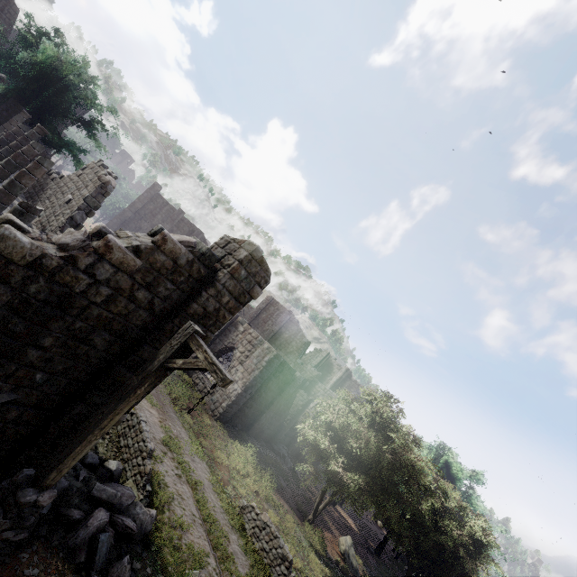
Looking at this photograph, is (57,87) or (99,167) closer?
(99,167)

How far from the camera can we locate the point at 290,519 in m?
15.3

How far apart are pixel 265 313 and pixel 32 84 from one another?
117ft

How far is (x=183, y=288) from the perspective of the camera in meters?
6.92

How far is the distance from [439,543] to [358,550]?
10.2m

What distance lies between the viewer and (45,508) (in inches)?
225

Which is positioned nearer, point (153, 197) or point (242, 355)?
point (242, 355)

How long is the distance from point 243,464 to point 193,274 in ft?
45.4

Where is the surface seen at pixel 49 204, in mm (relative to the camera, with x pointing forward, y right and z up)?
(16125, -13379, 4712)

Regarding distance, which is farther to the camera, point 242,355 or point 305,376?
point 305,376

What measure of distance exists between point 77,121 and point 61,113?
1286mm

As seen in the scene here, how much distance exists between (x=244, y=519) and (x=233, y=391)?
8.09 m

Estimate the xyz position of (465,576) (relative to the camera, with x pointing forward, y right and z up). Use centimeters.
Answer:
(1585, 973, -1583)

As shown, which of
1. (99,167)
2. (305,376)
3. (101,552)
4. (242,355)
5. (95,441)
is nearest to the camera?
(95,441)

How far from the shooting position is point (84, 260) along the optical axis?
5.27m

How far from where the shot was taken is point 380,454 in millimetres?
15523

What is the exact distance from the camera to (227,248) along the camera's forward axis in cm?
769

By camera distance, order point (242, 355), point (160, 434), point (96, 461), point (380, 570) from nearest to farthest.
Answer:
point (96, 461), point (160, 434), point (242, 355), point (380, 570)

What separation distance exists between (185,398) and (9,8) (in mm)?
42683

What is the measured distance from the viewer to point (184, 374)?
2064 centimetres

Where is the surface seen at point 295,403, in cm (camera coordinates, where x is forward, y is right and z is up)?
(2730, 64, -1088)

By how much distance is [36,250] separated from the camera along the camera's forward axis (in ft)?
15.4

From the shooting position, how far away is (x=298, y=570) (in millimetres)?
12102
